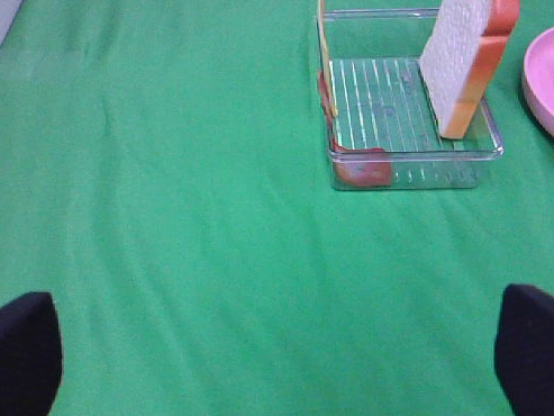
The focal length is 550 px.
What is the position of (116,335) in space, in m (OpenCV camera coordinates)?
(-0.109, 0.086, 0.384)

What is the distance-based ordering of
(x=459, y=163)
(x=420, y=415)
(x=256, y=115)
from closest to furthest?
(x=420, y=415)
(x=459, y=163)
(x=256, y=115)

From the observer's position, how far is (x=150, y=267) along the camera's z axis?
416mm

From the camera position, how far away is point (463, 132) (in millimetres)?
478

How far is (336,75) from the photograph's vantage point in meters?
0.55

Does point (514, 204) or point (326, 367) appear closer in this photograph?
point (326, 367)

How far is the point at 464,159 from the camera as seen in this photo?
1.413 feet

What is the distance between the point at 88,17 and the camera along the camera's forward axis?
60.9cm

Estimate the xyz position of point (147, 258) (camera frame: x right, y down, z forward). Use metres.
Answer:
(-0.097, 0.037, 0.421)

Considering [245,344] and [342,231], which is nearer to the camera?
[245,344]

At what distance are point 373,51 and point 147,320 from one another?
0.35 meters

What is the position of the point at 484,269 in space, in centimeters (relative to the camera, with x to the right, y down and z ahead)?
(15.4, 4.5, 41.4)

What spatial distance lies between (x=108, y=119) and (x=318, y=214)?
0.22 meters

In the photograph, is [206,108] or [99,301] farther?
[206,108]

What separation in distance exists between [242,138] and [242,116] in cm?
2.9

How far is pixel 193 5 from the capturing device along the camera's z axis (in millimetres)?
623

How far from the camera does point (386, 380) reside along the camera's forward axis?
0.36 metres

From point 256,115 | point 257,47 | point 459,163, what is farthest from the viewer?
point 257,47

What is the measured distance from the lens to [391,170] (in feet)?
1.46

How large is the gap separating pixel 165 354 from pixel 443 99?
31.0 centimetres

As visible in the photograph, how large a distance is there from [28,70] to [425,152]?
39.6cm

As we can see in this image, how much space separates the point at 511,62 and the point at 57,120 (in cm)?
44.7

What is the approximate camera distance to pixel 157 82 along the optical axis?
54.2 centimetres
